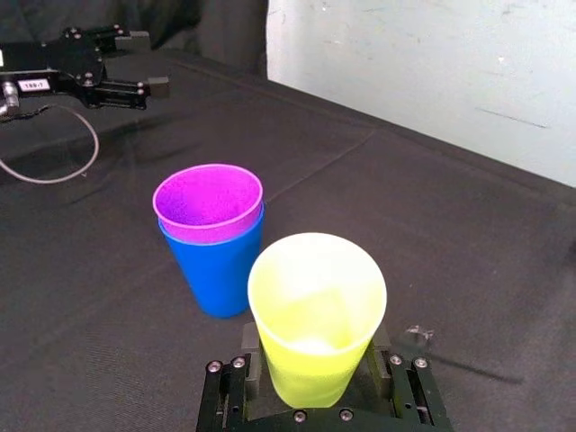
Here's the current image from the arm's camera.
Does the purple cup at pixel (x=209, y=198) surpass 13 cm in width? no
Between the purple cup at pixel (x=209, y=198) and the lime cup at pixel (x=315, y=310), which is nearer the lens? lime cup
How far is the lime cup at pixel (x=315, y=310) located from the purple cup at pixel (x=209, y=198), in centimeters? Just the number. 10.8
